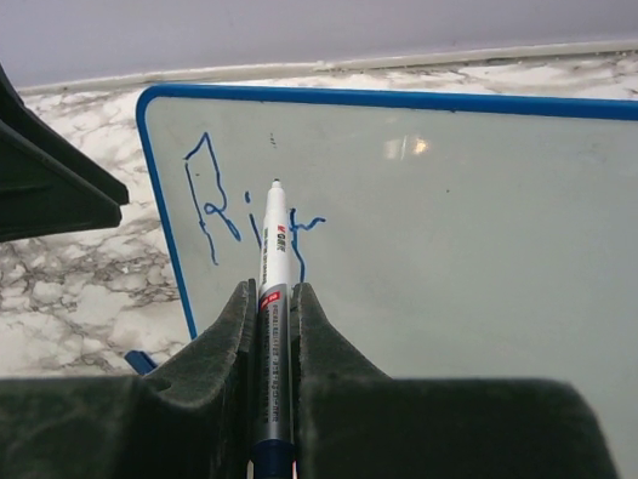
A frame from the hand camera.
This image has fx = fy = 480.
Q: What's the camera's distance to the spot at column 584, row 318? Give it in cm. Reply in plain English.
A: The z-distance from the camera to the spot at column 584, row 318 is 20.0 cm.
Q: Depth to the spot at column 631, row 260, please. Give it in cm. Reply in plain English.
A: The spot at column 631, row 260 appears at a camera distance of 18.0 cm.
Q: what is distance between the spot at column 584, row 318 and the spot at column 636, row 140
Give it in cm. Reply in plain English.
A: The vector from the spot at column 584, row 318 to the spot at column 636, row 140 has a length of 7.7 cm.
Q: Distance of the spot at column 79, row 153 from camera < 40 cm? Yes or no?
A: Yes
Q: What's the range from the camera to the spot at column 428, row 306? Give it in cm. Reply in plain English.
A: Measured from the camera, the spot at column 428, row 306 is 23.0 cm away.
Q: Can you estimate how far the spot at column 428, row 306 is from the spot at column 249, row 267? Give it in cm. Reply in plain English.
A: The distance separating the spot at column 249, row 267 and the spot at column 428, row 306 is roughly 10.2 cm.
